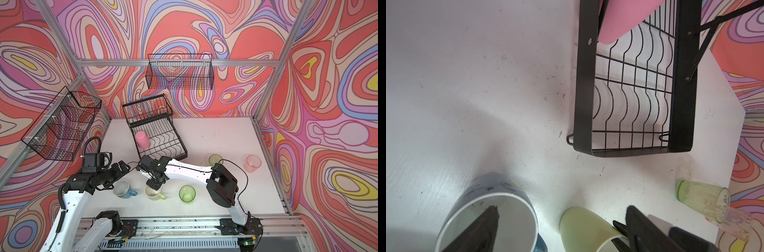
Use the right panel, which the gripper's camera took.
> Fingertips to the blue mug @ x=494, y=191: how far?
Roughly 6.7 cm.
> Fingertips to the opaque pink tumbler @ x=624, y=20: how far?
Roughly 24.6 cm.
